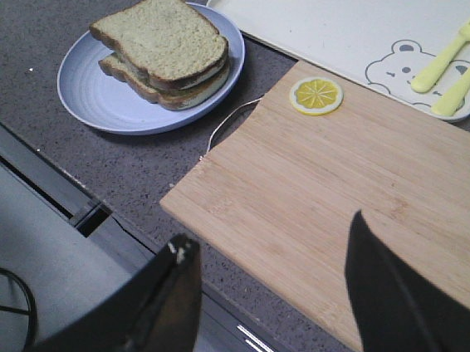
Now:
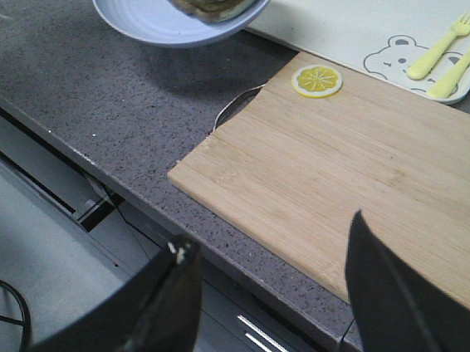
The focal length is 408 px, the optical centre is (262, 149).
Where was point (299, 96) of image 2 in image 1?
[297, 113]
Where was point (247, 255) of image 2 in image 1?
[243, 291]
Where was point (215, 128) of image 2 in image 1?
[209, 149]
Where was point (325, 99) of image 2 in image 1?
[325, 116]
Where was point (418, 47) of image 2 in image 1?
[423, 54]
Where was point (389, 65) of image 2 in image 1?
[393, 75]
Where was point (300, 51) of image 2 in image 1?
[298, 59]
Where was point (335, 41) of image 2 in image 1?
[336, 46]
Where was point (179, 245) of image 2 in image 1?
on the gripper
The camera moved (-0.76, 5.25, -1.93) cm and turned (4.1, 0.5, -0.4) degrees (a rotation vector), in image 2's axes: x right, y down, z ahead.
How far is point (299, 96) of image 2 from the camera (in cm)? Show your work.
Match in image 1: (297, 113)
Lens distortion: small
With the camera's turn undone = (297, 113) rotated by (-4.1, -0.5, 0.4) degrees = (293, 143)
Shift in y = 143 − 96 = 47 px
Pixels from centre = 143 − 149 = -6 px
Depth = (focal length × move down − pixels from centre × move ahead) / shift = (408 × 5.25 − (-6) × (-1.93)) / 47 = (2142 − 11.58) / 47 = 2130.42 / 47 = 45.3 cm
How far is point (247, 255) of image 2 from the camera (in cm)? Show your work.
Match in image 1: (243, 291)
Lens distortion: small
With the camera's turn undone = (243, 291) rotated by (-4.1, -0.5, 0.4) degrees = (238, 325)
Shift in y = 325 − 255 = 70 px
Pixels from centre = 325 − 149 = 176 px
Depth = (focal length × move down − pixels from centre × move ahead) / shift = (408 × 5.25 − 176 × (-1.93)) / 70 = (2142 − (-339.68)) / 70 = 2481.68 / 70 = 35.5 cm
